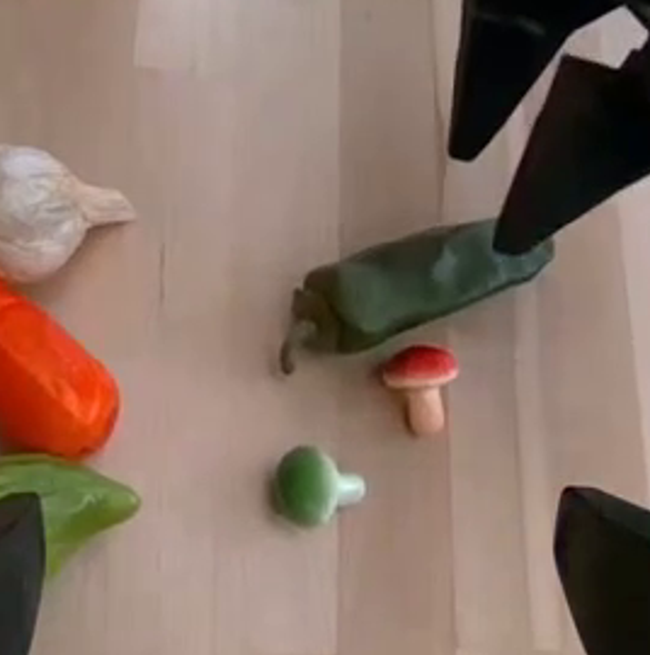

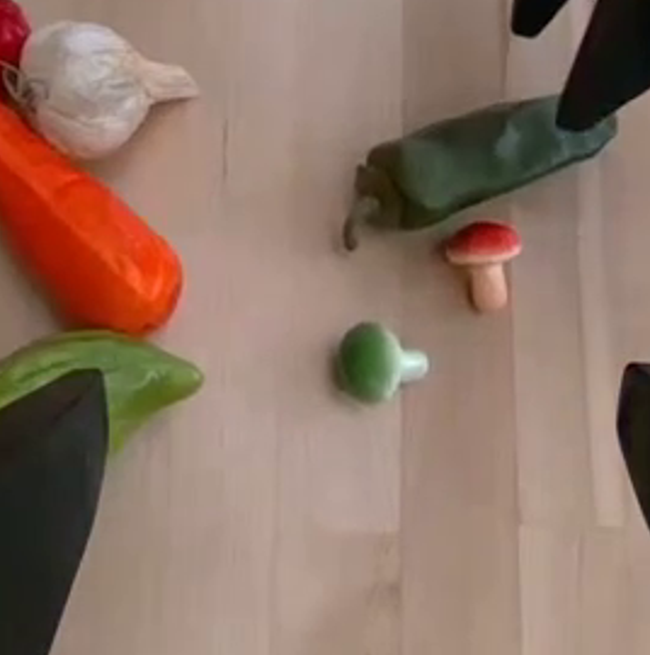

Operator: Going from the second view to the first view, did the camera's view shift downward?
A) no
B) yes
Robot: A)
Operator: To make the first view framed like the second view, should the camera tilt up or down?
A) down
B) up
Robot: A)
